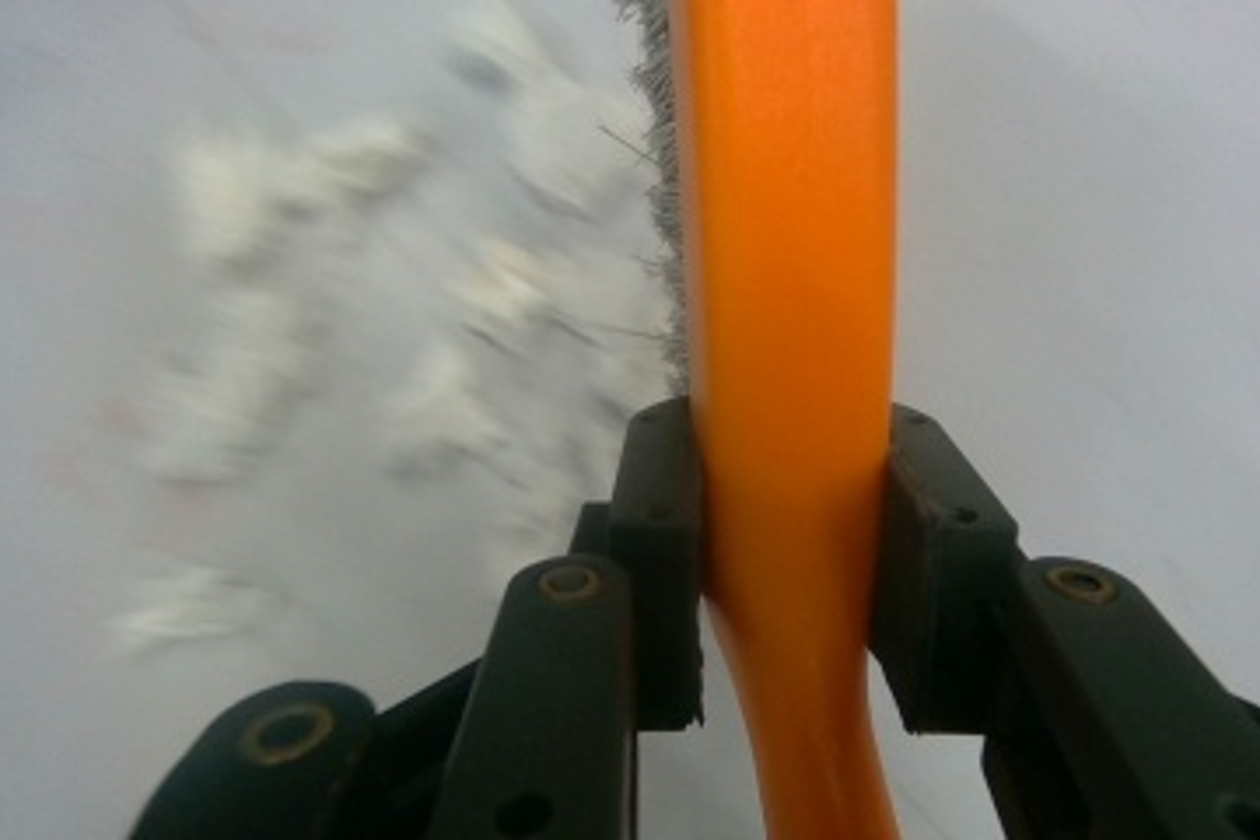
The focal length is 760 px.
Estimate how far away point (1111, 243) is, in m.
0.202
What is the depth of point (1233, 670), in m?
0.181
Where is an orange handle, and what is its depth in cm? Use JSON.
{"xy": [785, 61], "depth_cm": 7.7}
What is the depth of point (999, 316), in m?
0.201
